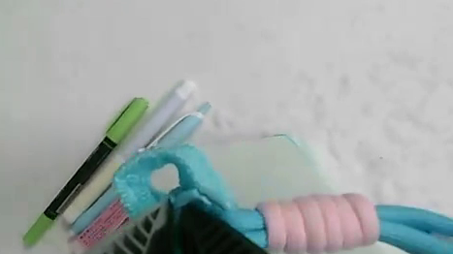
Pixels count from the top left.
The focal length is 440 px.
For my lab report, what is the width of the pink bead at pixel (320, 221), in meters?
0.016 m
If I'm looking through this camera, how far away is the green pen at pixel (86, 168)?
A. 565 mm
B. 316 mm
B.
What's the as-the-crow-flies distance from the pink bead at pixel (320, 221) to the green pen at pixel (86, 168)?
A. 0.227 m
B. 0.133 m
A.
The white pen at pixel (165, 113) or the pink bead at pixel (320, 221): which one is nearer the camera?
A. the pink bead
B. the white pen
A.
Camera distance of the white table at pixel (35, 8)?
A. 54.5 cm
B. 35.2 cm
B.
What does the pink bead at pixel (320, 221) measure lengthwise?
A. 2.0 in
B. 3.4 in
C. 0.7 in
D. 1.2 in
D.
